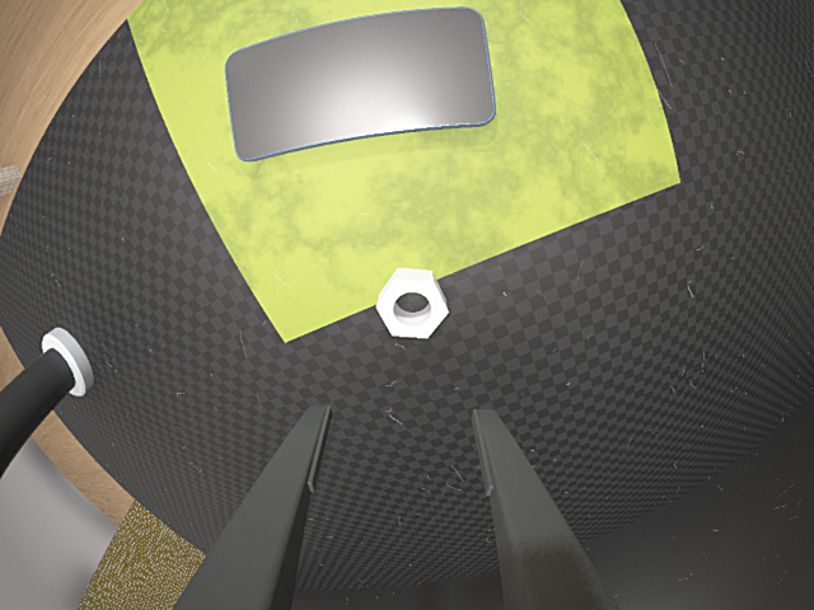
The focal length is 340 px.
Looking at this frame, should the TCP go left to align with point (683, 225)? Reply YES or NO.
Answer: NO
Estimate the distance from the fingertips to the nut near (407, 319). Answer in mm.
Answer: Around 105 mm to the nut near (407, 319).
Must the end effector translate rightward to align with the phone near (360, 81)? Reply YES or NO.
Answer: NO
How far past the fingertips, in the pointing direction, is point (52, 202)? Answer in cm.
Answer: Roughly 12.7 cm ahead of the tips.
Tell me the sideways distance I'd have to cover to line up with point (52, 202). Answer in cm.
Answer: 35.1 cm left, approximately.
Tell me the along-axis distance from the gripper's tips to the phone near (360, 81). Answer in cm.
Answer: 11.1 cm forward.
